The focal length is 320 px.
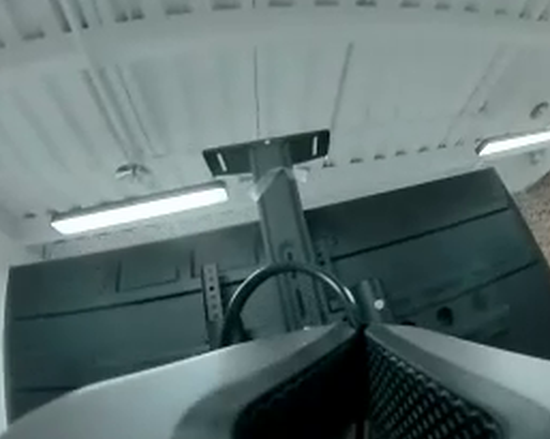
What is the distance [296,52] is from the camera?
67.30 inches

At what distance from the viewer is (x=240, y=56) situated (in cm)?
168.5

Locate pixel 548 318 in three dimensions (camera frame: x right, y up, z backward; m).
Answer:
(0.546, -0.230, -0.512)

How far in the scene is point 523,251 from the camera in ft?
1.893

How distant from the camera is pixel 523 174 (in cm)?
350.3

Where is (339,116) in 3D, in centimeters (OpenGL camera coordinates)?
(46.3, 76.7, -228.9)

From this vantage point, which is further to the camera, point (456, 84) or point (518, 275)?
point (456, 84)

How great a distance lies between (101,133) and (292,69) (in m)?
1.299

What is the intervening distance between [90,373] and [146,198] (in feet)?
5.234

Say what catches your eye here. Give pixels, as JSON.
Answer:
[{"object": "cable", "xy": [277, 268]}]

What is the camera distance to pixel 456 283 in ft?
1.834

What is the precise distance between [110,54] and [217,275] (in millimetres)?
1284

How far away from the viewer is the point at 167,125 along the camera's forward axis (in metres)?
2.086

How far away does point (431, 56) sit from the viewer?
6.021 ft

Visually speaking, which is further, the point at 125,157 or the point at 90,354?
the point at 125,157

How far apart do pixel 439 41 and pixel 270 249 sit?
6.522 feet

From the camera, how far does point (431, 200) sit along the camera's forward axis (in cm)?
66.7

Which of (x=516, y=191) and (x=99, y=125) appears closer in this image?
(x=99, y=125)
